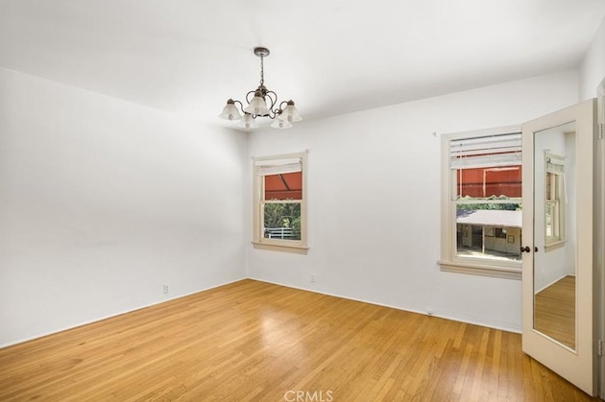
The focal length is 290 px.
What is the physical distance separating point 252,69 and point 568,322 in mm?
3540

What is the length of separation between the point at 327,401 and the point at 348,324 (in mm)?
1364

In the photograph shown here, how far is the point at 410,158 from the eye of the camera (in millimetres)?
3834

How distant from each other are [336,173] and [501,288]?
2494 millimetres

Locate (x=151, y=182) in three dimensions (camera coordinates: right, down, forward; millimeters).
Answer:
(-2103, -254, 4079)

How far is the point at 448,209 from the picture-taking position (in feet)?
11.7

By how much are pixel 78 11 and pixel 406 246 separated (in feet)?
12.9

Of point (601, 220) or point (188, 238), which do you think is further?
point (188, 238)

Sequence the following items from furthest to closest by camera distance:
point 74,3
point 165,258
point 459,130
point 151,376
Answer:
1. point 165,258
2. point 459,130
3. point 151,376
4. point 74,3

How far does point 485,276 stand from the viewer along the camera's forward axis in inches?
132

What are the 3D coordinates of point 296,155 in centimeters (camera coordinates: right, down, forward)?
(-10, -75, 489)

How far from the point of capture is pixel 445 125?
3.61 m

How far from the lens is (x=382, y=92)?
139 inches

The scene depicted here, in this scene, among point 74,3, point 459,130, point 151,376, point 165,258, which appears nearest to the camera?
point 74,3

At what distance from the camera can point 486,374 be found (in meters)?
2.38

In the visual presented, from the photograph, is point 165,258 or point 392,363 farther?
point 165,258

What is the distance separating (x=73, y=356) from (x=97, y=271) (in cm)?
107

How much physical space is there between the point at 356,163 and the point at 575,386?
10.1ft

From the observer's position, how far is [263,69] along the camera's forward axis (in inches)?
115

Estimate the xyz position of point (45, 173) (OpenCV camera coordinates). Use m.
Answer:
(-2.73, -0.30, 3.12)

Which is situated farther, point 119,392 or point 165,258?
point 165,258

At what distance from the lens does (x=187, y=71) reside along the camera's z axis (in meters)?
2.97

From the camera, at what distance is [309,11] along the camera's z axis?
2.03 meters
